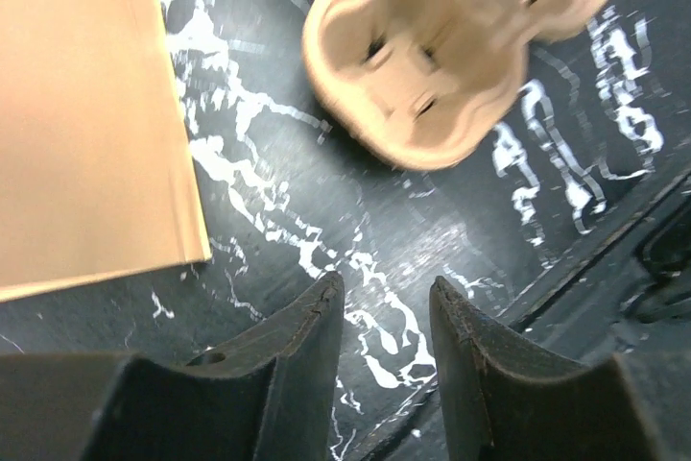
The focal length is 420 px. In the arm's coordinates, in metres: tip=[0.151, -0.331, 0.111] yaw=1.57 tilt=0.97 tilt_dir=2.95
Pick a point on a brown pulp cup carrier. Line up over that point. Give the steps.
Brown pulp cup carrier: pixel (417, 61)
Spot straight below the gripper: (341, 275)
Gap right in the picture ≈ 0.043 m
Gap up in the picture ≈ 0.129 m
Picture right, in the arm's axes = (cos(yaw), sin(yaw)) = (cos(1.57), sin(1.57)) = (0.001, 1.000)
Picture up, in the arm's axes = (-sin(yaw), cos(yaw)) = (-1.000, 0.001)
Move = gap right * picture right + gap up * picture up = 0.043 * (0.001, 1.000) + 0.129 * (-1.000, 0.001) = (-0.129, 0.043) m
New position = tip + move = (0.151, -0.331) + (-0.129, 0.043) = (0.022, -0.288) m
Length of the move = sqrt((-0.129)^2 + 0.043^2) = 0.136 m
Lined up before the move (within 0.02 m)? 0.136 >= 0.02, so no
